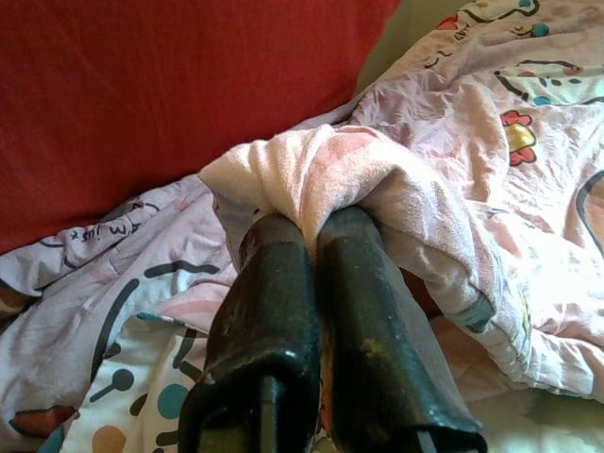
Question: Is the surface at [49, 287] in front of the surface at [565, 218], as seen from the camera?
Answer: Yes.

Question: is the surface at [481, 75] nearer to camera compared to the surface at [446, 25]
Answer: Yes.

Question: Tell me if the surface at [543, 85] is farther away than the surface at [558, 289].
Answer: Yes.

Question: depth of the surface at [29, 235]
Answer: 39.8cm.

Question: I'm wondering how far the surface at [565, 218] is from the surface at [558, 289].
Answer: 16.0cm.

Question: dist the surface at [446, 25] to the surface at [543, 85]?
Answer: 34.0cm.

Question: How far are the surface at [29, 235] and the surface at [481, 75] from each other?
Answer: 75.7cm.

